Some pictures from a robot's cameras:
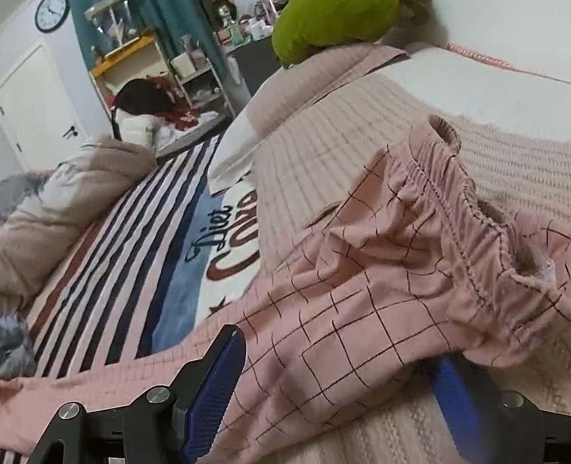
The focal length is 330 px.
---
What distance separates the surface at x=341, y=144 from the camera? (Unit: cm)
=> About 36.8 centimetres
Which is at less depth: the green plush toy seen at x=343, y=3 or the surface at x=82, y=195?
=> The green plush toy seen at x=343, y=3
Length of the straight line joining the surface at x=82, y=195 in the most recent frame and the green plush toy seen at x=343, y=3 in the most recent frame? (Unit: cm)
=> About 91.6 centimetres
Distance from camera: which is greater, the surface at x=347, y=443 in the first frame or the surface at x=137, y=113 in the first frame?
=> The surface at x=137, y=113 in the first frame
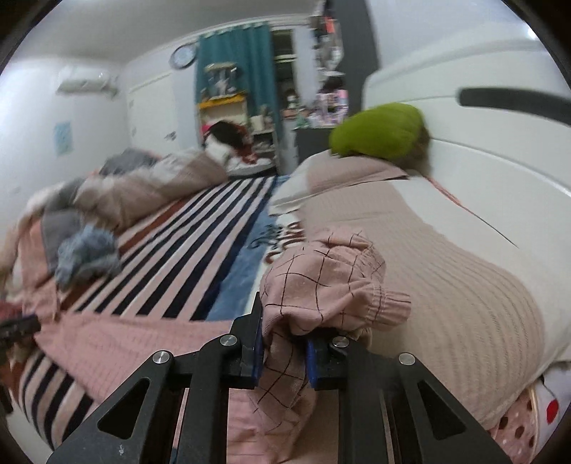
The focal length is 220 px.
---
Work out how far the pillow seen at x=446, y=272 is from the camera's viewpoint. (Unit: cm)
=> About 23.0 centimetres
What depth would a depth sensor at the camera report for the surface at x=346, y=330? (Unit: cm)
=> About 8.8 centimetres
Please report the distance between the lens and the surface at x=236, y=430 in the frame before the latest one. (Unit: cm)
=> About 13.3 centimetres
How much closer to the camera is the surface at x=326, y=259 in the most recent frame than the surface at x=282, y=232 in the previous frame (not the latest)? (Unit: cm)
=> 21.5 centimetres
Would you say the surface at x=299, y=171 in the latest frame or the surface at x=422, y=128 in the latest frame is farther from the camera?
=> The surface at x=299, y=171 in the latest frame
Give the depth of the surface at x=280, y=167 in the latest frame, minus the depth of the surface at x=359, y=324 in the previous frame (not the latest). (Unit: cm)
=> 274.7 centimetres
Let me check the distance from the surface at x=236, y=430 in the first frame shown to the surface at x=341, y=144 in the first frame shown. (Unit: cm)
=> About 31.8 centimetres
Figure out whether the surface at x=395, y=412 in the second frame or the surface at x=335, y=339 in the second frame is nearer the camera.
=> The surface at x=395, y=412 in the second frame
